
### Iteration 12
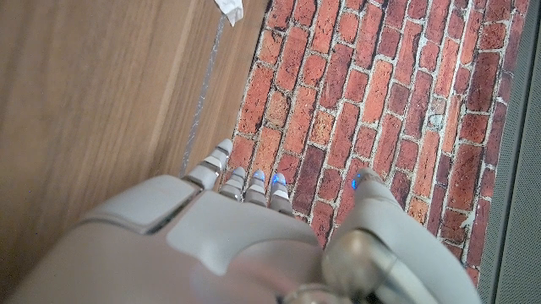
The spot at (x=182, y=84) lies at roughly 20.6 centimeters from the camera.
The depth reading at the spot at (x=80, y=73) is 10.3 centimeters.
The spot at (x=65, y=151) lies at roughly 10.5 centimeters from the camera.
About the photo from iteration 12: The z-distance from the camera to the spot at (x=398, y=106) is 56.4 centimeters.

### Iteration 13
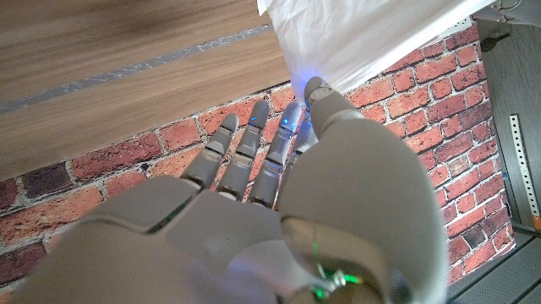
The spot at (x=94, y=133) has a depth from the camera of 35.5 centimeters.
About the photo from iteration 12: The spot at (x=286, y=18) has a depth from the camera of 55.0 centimeters.
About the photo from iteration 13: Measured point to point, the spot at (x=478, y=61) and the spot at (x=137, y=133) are 115.1 centimeters apart.
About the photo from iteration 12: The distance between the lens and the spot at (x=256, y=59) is 53.7 centimeters.
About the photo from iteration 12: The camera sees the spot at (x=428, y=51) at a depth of 58.1 centimeters.
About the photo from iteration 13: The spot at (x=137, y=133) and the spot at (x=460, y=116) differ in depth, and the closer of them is the spot at (x=137, y=133).
